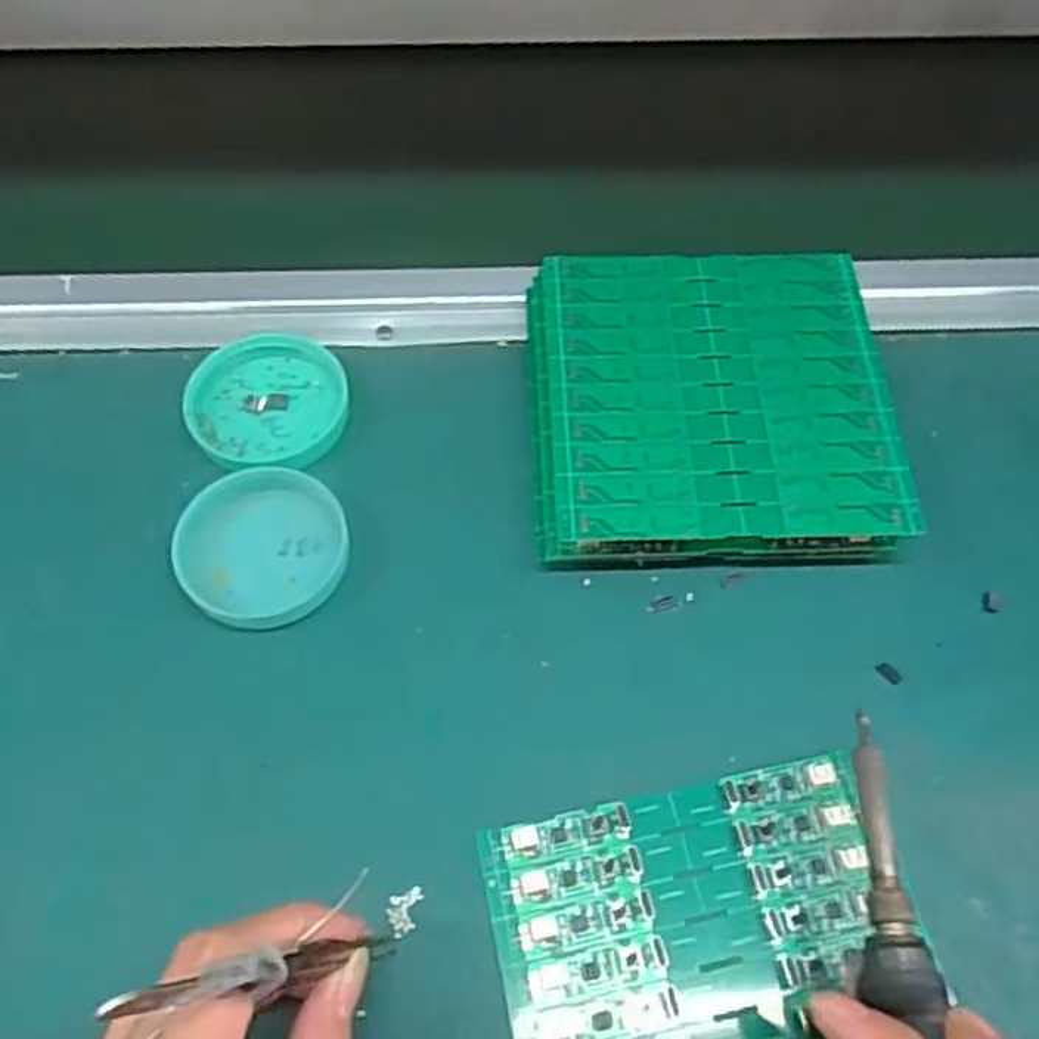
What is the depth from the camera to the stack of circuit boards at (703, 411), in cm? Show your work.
Opposite edges: (532, 420), (898, 420)
Physical size across the line of sight ≈ 15.3 cm
Size in pixels = 898 - 532 = 366 px
Focal length ≈ 930 px
Depth = focal length · physical size / size in pixels = 930 · 15.3 / 366 = 38.9 cm
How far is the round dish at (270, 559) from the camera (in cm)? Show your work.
Opposite edges: (170, 548), (350, 548)
Physical size across the line of sight ≈ 6.9 cm
Size in pixels = 350 - 170 = 180 px
Depth = focal length · physical size / size in pixels = 930 · 6.9 / 180 = 35.6 cm
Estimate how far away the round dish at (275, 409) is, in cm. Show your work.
Opposite edges: (181, 400), (349, 400)
Physical size across the line of sight ≈ 7.2 cm
Size in pixels = 349 - 181 = 168 px
Depth = focal length · physical size / size in pixels = 930 · 7.2 / 168 = 39.9 cm
